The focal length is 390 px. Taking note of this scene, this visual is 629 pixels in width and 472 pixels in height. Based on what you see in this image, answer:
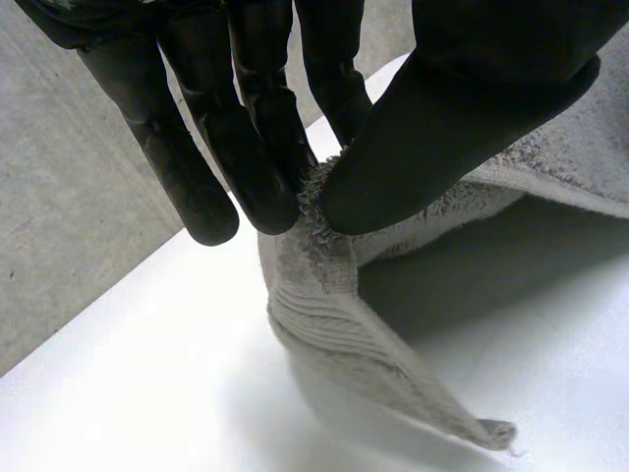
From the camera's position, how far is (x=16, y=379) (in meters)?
0.494

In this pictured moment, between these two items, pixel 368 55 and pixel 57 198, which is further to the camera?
pixel 368 55

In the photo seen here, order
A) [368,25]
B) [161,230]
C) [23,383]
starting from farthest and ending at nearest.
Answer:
[368,25] > [161,230] > [23,383]

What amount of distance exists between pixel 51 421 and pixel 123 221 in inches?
11.60

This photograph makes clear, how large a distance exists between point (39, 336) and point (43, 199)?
0.195m

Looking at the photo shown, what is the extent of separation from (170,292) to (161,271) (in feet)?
0.227

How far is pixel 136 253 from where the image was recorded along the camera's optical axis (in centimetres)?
61.2

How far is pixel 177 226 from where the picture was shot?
64.8cm

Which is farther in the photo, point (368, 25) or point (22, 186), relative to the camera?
point (368, 25)

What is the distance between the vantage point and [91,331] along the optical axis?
505 mm

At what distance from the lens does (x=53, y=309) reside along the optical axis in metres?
0.551

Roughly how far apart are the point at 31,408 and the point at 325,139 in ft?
1.893

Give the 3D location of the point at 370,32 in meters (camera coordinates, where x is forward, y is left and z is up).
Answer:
(0.868, -0.123, 0.467)

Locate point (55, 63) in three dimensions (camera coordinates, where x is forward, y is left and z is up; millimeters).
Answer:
(518, 352, 238)

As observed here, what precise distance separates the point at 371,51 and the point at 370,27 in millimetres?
51

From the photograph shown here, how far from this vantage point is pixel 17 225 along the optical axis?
0.513 m

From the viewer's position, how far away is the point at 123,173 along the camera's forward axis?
58.7cm

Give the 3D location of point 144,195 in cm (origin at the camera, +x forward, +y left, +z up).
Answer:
(61.1, 27.1, 7.0)

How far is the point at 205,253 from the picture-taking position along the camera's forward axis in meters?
0.542

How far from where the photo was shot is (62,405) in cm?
40.8

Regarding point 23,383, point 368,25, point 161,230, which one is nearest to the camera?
point 23,383

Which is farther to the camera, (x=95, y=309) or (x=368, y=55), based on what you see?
(x=368, y=55)
